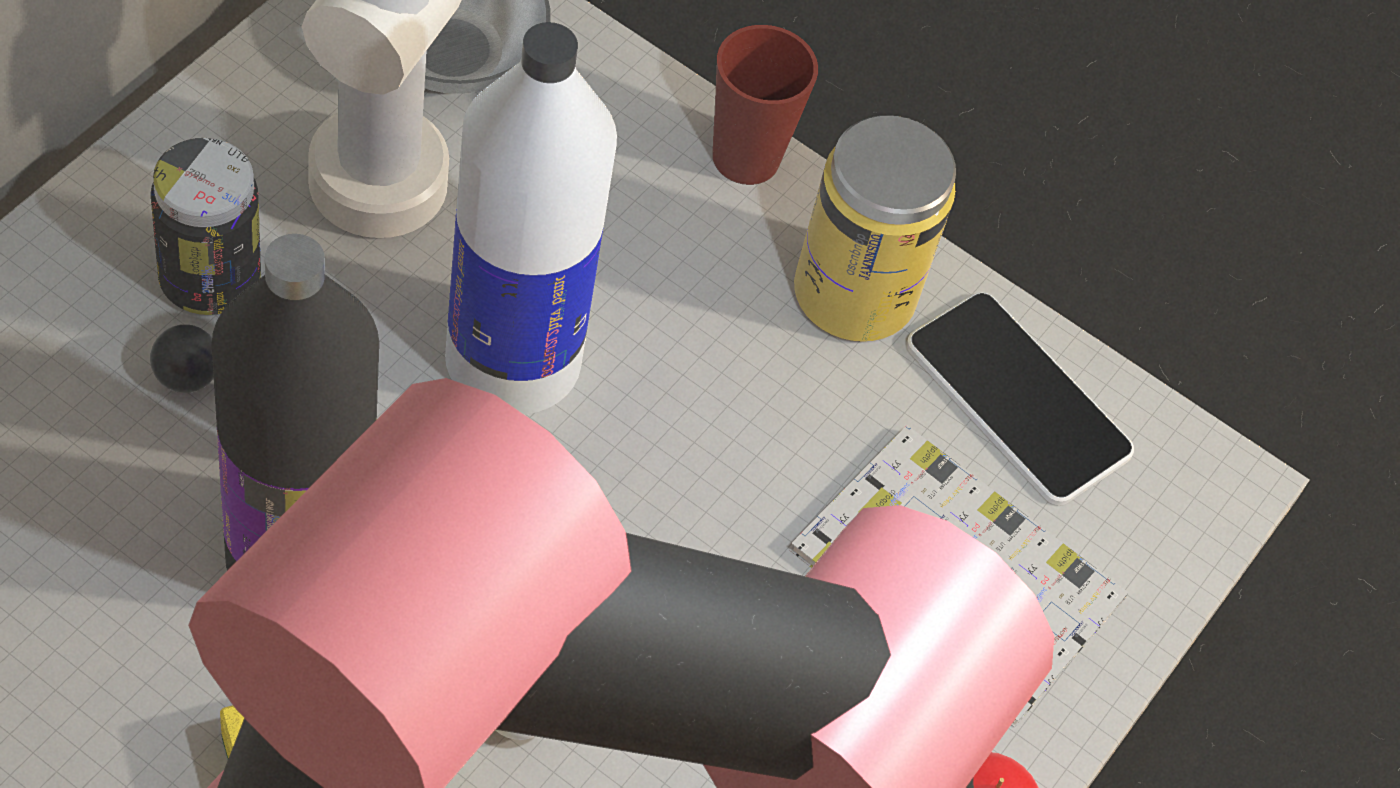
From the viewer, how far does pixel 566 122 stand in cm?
139.3

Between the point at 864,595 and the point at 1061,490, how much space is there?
595mm

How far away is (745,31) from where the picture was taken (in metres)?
1.670

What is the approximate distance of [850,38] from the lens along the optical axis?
2769 millimetres

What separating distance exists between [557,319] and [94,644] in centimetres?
33.4

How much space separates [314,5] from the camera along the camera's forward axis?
1.510m

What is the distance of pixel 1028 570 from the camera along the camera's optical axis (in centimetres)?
157.9

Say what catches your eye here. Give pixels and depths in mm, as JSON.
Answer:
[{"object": "phone", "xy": [1020, 398], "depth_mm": 1651}, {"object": "bottle", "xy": [287, 387], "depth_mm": 1306}]

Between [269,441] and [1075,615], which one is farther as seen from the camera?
[1075,615]

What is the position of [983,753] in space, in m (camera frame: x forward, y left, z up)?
(1.058, -0.119, -0.151)

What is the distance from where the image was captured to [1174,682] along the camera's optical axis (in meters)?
2.386

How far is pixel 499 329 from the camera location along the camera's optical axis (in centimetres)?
152.6

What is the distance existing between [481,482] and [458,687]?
0.072 metres

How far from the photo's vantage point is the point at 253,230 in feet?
5.143

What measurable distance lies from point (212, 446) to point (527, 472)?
28.17 inches

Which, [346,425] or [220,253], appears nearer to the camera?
[346,425]

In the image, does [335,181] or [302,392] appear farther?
[335,181]

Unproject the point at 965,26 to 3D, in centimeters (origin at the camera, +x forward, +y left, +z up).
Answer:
(280.0, -29.5, 40.8)
